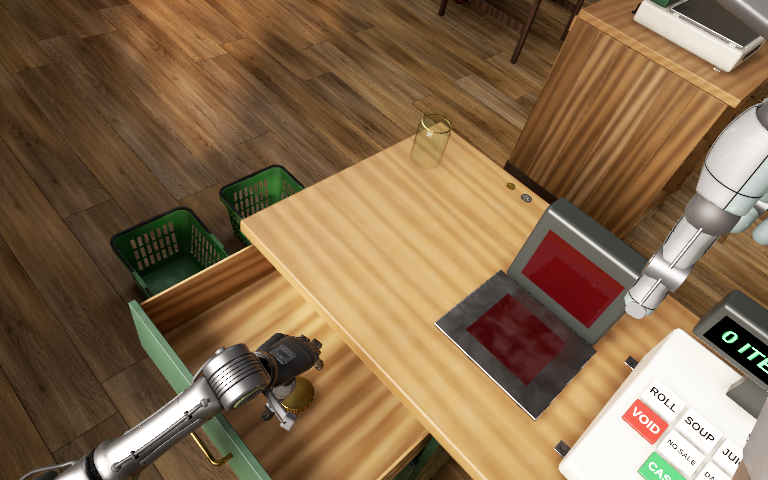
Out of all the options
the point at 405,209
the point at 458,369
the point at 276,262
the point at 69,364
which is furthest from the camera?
the point at 69,364

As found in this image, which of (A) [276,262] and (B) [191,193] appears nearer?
(A) [276,262]

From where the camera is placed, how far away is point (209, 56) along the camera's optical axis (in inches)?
118.24

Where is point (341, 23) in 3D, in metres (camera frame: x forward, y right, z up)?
(3.503, -0.276, 1.407)

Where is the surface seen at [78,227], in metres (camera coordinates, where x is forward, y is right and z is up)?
(2.113, -1.198, 0.049)

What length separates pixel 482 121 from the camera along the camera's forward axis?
308.2cm

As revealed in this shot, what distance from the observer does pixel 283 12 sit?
136.14 inches

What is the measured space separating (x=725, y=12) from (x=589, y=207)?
36.41 inches

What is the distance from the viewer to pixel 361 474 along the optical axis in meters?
1.023

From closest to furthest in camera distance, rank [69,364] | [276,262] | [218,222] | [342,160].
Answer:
[276,262] < [69,364] < [218,222] < [342,160]

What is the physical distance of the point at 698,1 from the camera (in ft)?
7.028

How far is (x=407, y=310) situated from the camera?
1052mm

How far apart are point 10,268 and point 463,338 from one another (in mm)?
1763

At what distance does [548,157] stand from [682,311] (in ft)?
4.860

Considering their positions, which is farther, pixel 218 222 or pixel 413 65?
pixel 413 65

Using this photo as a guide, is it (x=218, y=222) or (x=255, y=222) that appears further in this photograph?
(x=218, y=222)

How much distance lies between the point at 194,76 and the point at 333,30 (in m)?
1.002

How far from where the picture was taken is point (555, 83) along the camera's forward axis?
7.734 ft

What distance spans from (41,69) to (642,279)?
3.117m

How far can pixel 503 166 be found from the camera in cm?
285.1

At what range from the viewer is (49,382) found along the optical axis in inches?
67.52

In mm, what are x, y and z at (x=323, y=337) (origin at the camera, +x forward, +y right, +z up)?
(1196, -134, -216)

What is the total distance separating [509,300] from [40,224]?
1.879 metres
